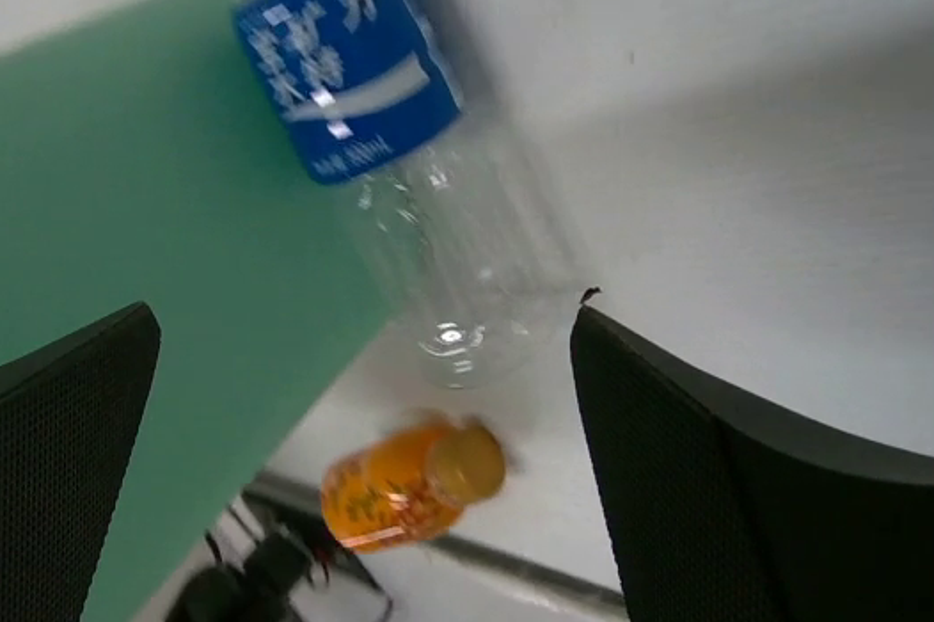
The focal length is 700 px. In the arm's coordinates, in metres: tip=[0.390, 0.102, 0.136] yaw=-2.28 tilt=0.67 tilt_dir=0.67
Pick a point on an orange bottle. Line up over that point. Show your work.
Orange bottle: pixel (398, 493)
Going straight down, the gripper lands at: (622, 71)
Error right in the picture ≈ -0.046 m
Error up in the picture ≈ -0.265 m
Picture right, in the arm's axes = (cos(yaw), sin(yaw)) = (cos(-2.28), sin(-2.28)) = (-0.651, -0.759)
Picture up, in the arm's axes = (-sin(yaw), cos(yaw)) = (0.759, -0.651)
Move = error right · picture right + error up · picture up = -0.046 · (-0.651, -0.759) + (-0.265) · (0.759, -0.651) = (-0.171, 0.207) m
Goal = tip + move = (0.390, 0.102) + (-0.171, 0.207) = (0.219, 0.309) m
Length of the move = √((-0.171)² + 0.207²) = 0.268 m
Lined up before the move (within 0.02 m)? 0.268 ≥ 0.02, so no
